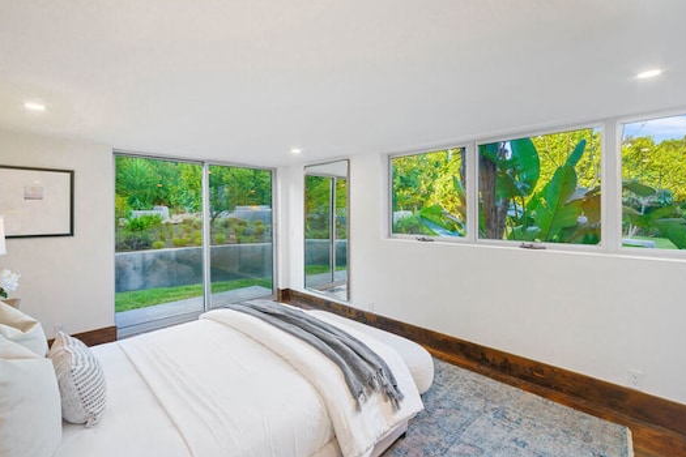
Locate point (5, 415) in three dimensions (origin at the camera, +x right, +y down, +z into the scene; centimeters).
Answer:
(-108, 61, 113)

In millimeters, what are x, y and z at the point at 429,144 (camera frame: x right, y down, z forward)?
(985, -951, 3541)

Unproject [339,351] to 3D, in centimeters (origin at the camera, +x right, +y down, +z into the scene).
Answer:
(-1, 77, 202)

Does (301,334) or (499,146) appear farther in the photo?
(499,146)

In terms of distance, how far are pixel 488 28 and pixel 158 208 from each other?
14.2ft

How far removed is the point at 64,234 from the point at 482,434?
4366mm

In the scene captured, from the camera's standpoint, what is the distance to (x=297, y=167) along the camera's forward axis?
5.27 m

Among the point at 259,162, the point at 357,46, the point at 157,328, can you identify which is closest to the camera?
the point at 357,46

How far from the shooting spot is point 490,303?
3026mm

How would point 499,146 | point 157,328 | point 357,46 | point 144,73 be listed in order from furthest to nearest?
point 157,328, point 499,146, point 144,73, point 357,46

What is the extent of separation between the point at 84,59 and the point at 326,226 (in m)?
3.62

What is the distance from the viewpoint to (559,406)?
7.76 feet

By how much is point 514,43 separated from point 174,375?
247 cm

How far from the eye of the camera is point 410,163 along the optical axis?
3920 millimetres

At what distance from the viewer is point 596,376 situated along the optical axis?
2410mm

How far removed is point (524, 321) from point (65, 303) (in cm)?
465

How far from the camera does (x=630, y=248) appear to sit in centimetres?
240

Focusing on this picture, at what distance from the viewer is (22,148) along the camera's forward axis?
11.2 feet

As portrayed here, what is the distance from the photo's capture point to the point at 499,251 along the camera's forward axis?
2956 millimetres

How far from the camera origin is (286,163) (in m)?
5.25

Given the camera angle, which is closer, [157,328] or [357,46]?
[357,46]

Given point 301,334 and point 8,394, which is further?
point 301,334

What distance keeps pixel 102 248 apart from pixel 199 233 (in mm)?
1096
